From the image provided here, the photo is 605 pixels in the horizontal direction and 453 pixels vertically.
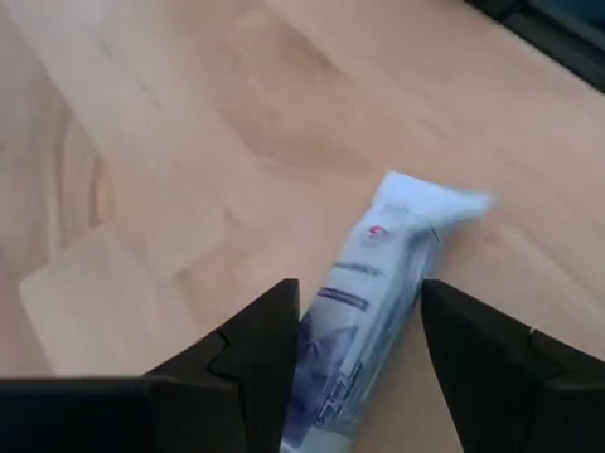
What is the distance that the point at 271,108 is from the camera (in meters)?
0.15

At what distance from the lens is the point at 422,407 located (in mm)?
106

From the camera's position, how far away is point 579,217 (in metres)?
0.12

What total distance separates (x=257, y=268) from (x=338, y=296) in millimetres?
34

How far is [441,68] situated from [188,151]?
0.10 m

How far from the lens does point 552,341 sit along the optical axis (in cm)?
6.7

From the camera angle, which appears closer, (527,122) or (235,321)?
(235,321)

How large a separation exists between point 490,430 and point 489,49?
0.434 ft

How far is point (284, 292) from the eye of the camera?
0.10 metres

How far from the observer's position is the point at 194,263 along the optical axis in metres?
0.14

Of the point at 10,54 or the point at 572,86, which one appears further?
the point at 10,54

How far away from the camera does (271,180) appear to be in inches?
5.57

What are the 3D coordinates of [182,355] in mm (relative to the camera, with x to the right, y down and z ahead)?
(-20, 21, 68)

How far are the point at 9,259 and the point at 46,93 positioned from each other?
7.5 cm

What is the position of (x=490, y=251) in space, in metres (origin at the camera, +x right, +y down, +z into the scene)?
(0.056, 0.007, 0.118)

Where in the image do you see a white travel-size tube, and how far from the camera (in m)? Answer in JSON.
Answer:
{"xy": [369, 292], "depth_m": 0.103}

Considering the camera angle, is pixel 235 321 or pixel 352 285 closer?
pixel 235 321

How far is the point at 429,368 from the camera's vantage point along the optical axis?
0.357 ft
